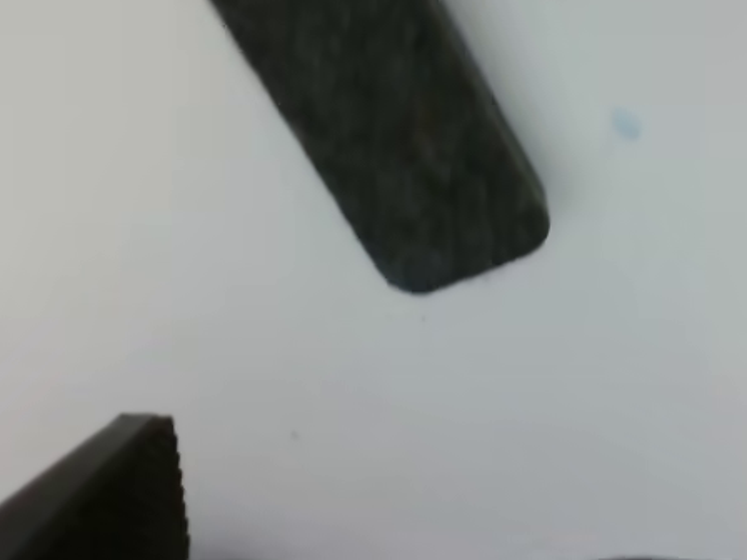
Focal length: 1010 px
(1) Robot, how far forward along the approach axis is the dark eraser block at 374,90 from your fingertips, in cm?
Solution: 15.7 centimetres
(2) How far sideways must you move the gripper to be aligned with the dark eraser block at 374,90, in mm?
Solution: left 36 millimetres
